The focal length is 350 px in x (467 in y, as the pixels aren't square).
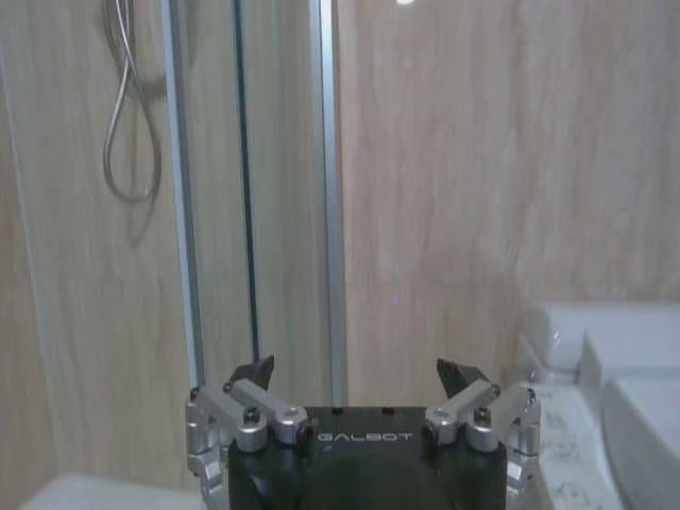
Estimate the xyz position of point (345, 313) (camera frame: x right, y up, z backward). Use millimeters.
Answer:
(11, -91, -813)

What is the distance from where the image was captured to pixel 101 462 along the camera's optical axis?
3.216 ft

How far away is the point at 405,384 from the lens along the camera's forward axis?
0.787 meters

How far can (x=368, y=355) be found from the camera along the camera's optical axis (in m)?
0.805

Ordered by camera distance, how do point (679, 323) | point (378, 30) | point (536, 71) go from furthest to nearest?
point (378, 30), point (536, 71), point (679, 323)

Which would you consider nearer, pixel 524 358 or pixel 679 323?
pixel 679 323

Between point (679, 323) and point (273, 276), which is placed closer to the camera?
point (679, 323)

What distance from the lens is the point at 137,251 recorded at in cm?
86.1

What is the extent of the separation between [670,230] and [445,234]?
415 mm

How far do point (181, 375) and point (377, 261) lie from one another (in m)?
0.545

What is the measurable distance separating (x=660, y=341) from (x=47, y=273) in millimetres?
1322

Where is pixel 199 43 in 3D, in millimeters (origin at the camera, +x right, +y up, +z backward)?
(-317, 368, -767)

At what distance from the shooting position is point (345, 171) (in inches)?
31.29

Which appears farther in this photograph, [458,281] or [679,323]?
[458,281]

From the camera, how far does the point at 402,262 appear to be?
2.536ft

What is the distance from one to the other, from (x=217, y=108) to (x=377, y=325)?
1.696 ft

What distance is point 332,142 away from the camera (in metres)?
0.729

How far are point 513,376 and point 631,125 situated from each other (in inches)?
16.86

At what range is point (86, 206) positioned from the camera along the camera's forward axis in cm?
87.4

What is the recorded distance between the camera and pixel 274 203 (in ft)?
2.535

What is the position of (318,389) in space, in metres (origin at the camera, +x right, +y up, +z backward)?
(-0.051, -0.213, -0.773)

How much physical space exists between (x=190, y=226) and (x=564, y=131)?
69.2 centimetres

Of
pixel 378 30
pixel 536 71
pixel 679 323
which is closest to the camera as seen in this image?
pixel 679 323
